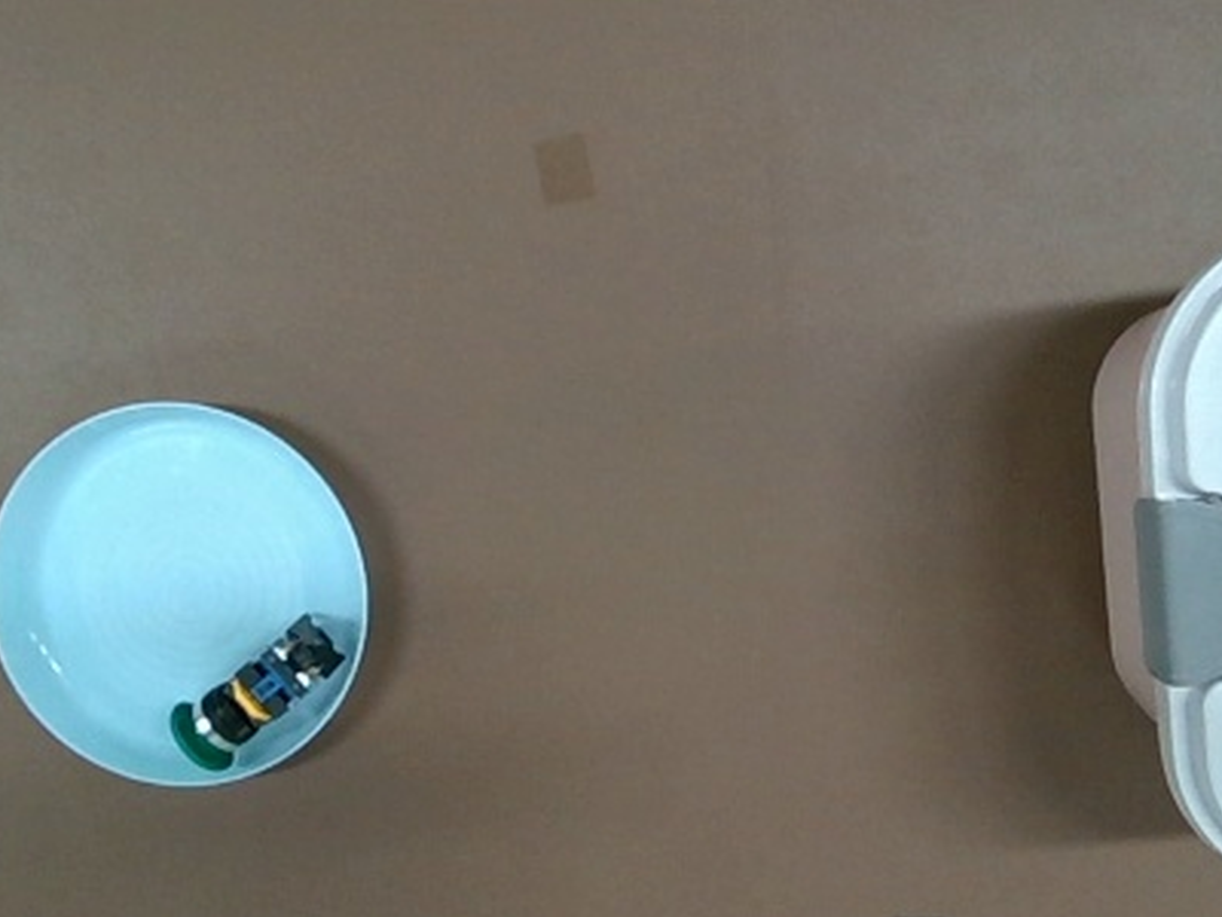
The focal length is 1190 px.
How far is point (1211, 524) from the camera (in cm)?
39.5
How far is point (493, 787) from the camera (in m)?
0.581
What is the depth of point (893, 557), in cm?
55.9
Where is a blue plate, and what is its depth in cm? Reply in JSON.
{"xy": [169, 533], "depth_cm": 57.3}
